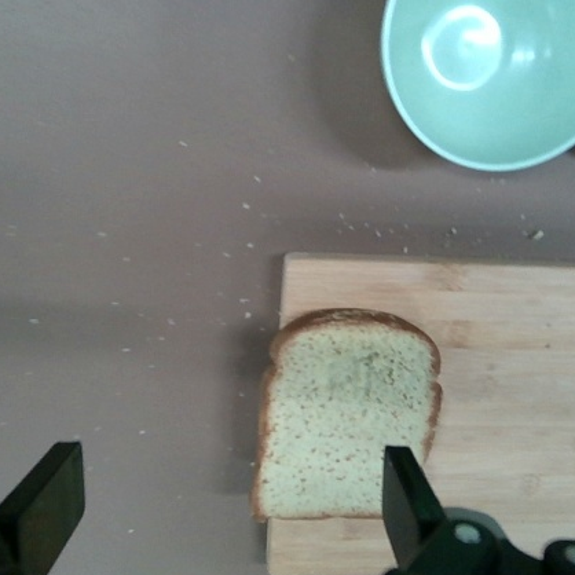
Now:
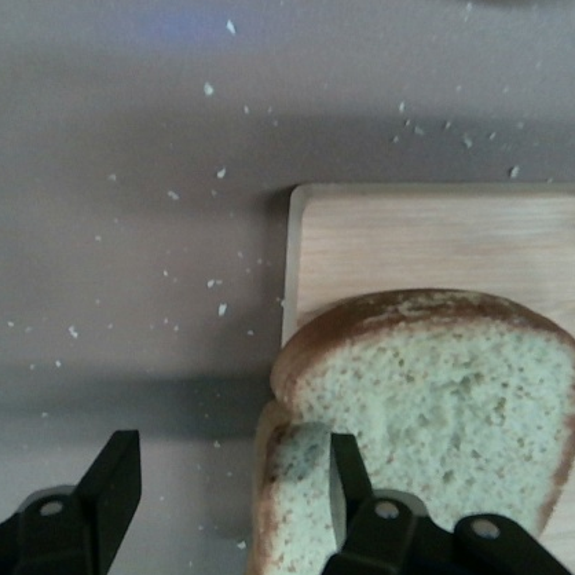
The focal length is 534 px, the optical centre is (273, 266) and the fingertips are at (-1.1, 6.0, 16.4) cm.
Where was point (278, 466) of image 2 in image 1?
[270, 394]
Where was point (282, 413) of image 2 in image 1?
[273, 365]
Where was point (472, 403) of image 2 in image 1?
[375, 370]
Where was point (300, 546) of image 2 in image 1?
[282, 448]
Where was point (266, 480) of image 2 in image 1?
[263, 403]
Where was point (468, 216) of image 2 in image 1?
[373, 271]
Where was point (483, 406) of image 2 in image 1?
[380, 372]
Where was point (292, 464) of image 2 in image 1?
[278, 394]
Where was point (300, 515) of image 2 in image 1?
[282, 427]
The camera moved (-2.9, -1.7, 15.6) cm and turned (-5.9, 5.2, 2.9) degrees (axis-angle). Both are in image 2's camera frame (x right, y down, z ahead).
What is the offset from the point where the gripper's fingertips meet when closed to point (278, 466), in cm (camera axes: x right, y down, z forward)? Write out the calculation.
Match in image 1: (270, 394)
Lens distortion: small
Corrected for the turn = (270, 394) rotated by (5.9, -5.2, -2.9) degrees = (227, 339)
Shift in y = 339 − 466 = -127 px
Pixels from centre = 339 − 266 = 73 px
Depth = (focal length × move down − pixels from centre × move ahead) ÷ shift = (534 × (-1.7) − 73 × 15.6) ÷ (-127) = (-907.8 − 1138.8) ÷ (-127) = -2046.6 ÷ (-127) = 16.1 cm
Right of the camera = (x − centre x) × depth ÷ focal length = (278 − 273) × 16.1 ÷ 534 = 0.2 cm
Down from the camera = (y − centre y) × depth ÷ focal length = (466 − 266) × 16.1 ÷ 534 = 6.0 cm
From the fingertips = (right, down, depth) − fingertips = (0.2, 6.0, 16.1) − (-1.1, 6.0, 16.4) = (1.3, 0.0, -0.3) cm
Between the fingers? yes
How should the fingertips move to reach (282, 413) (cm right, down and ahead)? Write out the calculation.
Match in image 1: (273, 365)
Lens distortion: small
Corrected for the turn = (273, 365) rotated by (5.9, -5.2, -2.9) degrees = (228, 310)
Shift in y = 310 − 413 = -103 px
Pixels from centre = 310 − 266 = 44 px
Depth = (focal length × move down − pixels from centre × move ahead) ÷ shift = (534 × (-1.7) − 44 × 15.6) ÷ (-103) = (-907.8 − 686.4) ÷ (-103) = -1594.2 ÷ (-103) = 15.5 cm
Right of the camera = (x − centre x) × depth ÷ focal length = (282 − 273) × 15.5 ÷ 534 = 0.3 cm
Down from the camera = (y − centre y) × depth ÷ focal length = (413 − 266) × 15.5 ÷ 534 = 4.3 cm
From the fingertips = (right, down, depth) − fingertips = (0.3, 4.3, 15.5) − (-1.1, 6.0, 16.4) = (1.4, -1.7, -0.9) cm
Between the fingers? no
